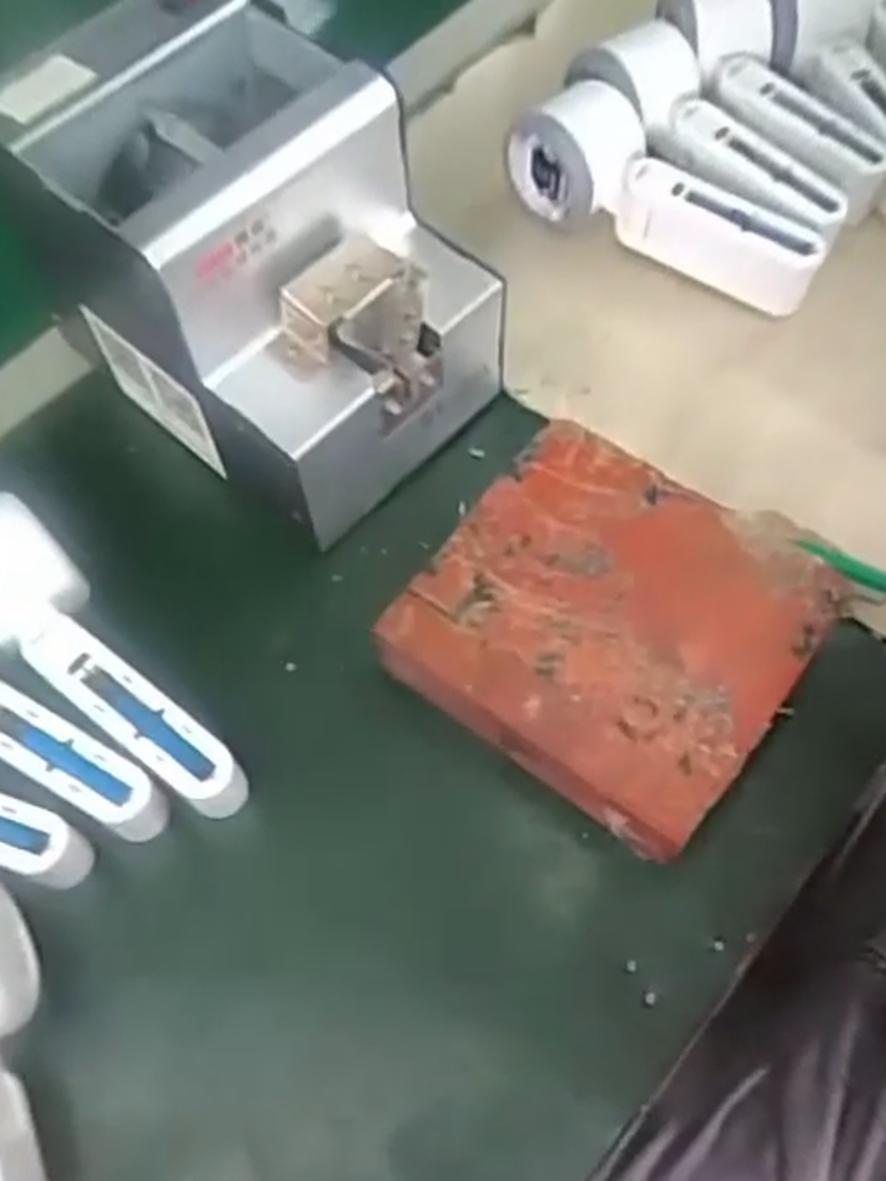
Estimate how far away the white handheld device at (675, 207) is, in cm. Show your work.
Opposite edges: (521, 117), (795, 311)
True size ≈ 17.0 cm
Size in the image = √((795 - 521)² + (311 - 117)²) = 336 px
Focal length ≈ 1040 px
Distance from the camera = focal length · true size / size in the image = 1040 · 17.0 / 336 = 52.6 cm
